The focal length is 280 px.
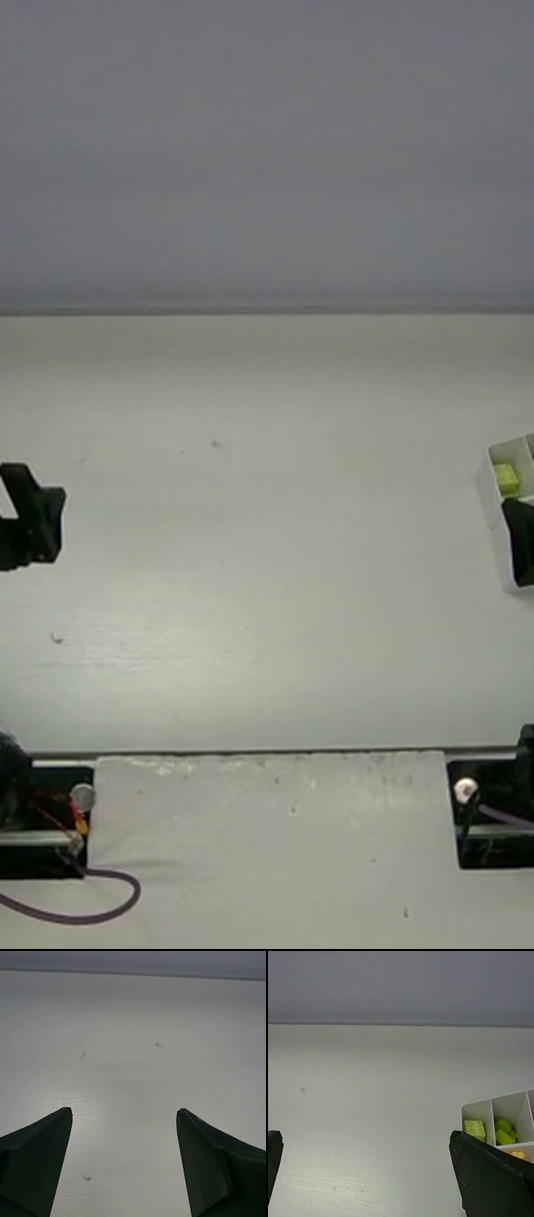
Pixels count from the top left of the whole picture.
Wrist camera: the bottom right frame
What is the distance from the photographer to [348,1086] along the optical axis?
65.8 centimetres

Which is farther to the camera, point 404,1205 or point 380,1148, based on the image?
point 380,1148

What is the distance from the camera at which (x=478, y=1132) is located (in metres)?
0.498

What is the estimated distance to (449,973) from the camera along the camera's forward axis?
0.699 m

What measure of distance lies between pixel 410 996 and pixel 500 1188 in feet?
2.356

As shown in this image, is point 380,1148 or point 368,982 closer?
point 380,1148

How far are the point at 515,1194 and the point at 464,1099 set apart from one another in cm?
52.8

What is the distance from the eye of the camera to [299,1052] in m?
0.760

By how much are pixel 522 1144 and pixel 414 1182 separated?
7.41 inches

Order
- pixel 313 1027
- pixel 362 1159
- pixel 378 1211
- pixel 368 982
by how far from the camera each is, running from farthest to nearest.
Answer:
pixel 313 1027
pixel 368 982
pixel 362 1159
pixel 378 1211

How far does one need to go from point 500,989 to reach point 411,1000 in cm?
21.8

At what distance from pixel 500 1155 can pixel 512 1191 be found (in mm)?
21

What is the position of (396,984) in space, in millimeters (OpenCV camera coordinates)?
(-14, -257, 742)

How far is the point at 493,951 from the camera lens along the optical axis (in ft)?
2.123

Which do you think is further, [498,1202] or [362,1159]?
[362,1159]

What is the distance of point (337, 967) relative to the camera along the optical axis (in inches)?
28.70

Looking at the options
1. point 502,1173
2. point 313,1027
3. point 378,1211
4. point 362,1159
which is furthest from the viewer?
point 313,1027

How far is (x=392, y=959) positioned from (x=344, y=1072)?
29.8cm

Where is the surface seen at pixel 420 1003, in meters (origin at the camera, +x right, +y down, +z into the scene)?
(0.049, -0.215, 0.771)

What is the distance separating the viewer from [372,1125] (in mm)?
579

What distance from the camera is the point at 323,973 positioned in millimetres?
749

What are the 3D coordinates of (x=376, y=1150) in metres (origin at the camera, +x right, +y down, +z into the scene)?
(-0.047, 0.130, 0.540)

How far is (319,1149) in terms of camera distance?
551mm
